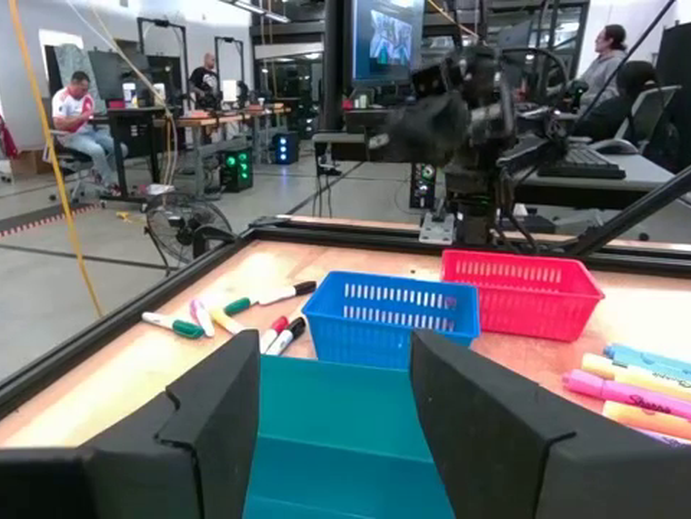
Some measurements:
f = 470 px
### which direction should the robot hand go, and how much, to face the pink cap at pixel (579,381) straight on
Right by 9 inches, down by 7 inches

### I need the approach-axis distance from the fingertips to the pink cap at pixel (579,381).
9 inches

